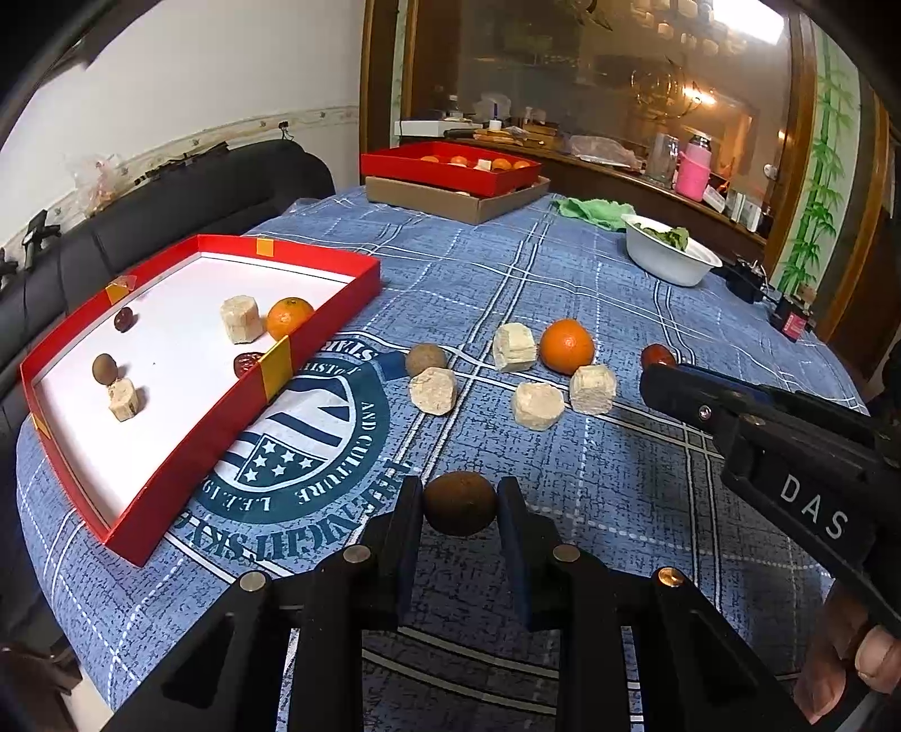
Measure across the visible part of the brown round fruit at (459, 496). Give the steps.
Physical span ≈ 2.2 cm
Endpoints: (459, 471), (459, 536)
Apparent span = 536 − 471 = 65 px
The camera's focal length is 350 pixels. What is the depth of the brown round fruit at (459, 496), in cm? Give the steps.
Distance from the camera = focal length × physical span / apparent span = 350 × 2.2 / 65 = 11.8 cm
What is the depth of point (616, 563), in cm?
12.7
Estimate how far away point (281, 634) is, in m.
0.061
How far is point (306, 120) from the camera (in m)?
1.031
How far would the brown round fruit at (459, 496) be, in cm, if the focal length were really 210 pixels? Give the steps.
Distance from the camera = focal length × physical span / apparent span = 210 × 2.2 / 65 = 7.1 cm
